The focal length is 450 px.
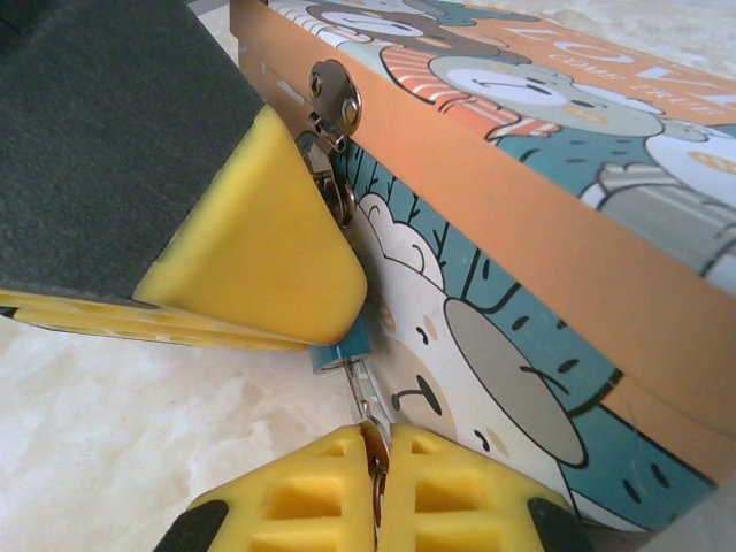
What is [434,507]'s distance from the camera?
0.072 metres

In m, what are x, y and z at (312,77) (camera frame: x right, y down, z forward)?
(-0.013, -0.046, 0.102)

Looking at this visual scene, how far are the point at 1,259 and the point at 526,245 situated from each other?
6.8 centimetres

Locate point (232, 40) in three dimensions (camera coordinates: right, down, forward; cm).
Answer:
(-13.2, -23.4, 43.7)

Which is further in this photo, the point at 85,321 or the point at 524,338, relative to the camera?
the point at 85,321

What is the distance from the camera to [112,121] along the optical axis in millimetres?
62

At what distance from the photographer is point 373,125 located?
0.284 feet

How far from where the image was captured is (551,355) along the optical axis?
2.55 inches

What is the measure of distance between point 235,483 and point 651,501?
0.059 metres

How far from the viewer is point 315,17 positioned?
0.359 ft

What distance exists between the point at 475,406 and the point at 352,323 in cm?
2.8

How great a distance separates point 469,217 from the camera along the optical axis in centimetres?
7.0

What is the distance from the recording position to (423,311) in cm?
8.6

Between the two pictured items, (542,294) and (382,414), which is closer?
(542,294)

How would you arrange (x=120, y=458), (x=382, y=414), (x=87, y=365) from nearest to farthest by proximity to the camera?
1. (x=382, y=414)
2. (x=120, y=458)
3. (x=87, y=365)

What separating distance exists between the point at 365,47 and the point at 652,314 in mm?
73

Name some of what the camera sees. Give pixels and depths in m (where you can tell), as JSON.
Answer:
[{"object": "silver key", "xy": [362, 390]}, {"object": "padlock", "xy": [342, 346], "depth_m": 0.090}, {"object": "box", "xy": [541, 230], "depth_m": 0.061}]

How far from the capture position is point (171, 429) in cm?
15.9
